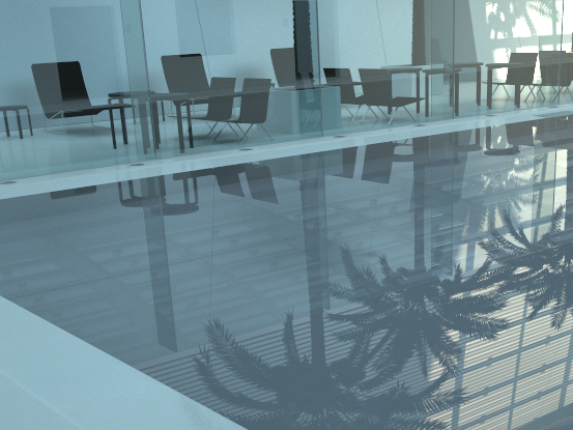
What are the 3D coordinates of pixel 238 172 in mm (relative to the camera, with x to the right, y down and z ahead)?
(-576, -494, 11272)

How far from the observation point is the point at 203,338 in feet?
16.9

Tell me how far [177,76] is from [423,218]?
214 inches

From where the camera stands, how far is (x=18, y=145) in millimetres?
11296

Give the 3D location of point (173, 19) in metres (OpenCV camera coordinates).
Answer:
(-1.45, -2.48, 12.35)

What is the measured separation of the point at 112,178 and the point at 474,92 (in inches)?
287

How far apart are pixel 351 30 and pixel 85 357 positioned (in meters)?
10.1

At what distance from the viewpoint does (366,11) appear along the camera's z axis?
14262 mm

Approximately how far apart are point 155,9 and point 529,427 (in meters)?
9.52

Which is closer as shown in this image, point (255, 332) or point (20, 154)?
point (255, 332)

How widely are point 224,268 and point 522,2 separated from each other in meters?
11.4

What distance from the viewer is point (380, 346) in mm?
4851

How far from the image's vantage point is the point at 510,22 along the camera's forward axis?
16.2 meters

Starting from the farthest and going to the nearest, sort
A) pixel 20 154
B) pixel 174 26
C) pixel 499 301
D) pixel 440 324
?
1. pixel 174 26
2. pixel 20 154
3. pixel 499 301
4. pixel 440 324

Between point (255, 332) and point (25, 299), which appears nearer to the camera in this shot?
point (255, 332)

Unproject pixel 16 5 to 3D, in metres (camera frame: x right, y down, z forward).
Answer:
(-3.11, -2.36, 11.13)

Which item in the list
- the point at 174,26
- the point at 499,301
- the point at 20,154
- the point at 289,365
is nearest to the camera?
the point at 289,365

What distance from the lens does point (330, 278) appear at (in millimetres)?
6286

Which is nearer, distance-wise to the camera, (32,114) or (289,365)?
(289,365)

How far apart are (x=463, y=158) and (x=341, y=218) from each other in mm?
3768

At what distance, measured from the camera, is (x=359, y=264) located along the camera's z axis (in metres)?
6.61

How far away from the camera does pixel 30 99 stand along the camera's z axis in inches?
446

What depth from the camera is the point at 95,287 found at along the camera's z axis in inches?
251
